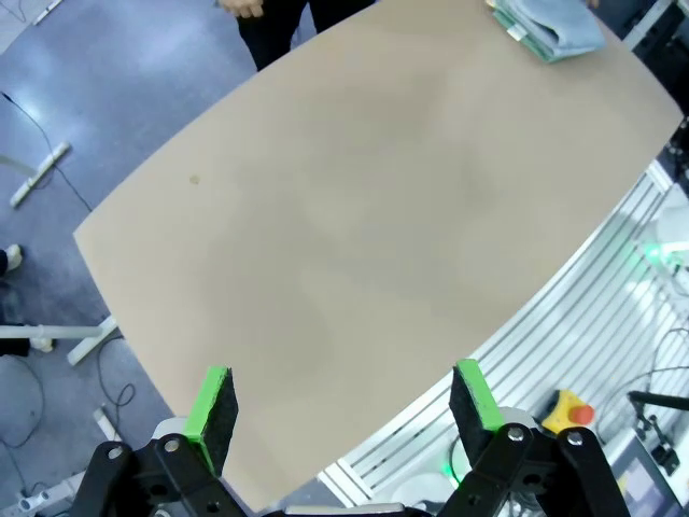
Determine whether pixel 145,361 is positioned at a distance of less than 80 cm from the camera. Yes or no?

yes

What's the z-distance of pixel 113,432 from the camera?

roughly 135.3 cm

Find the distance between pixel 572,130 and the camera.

roughly 60.3 cm

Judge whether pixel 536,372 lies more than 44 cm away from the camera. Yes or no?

yes

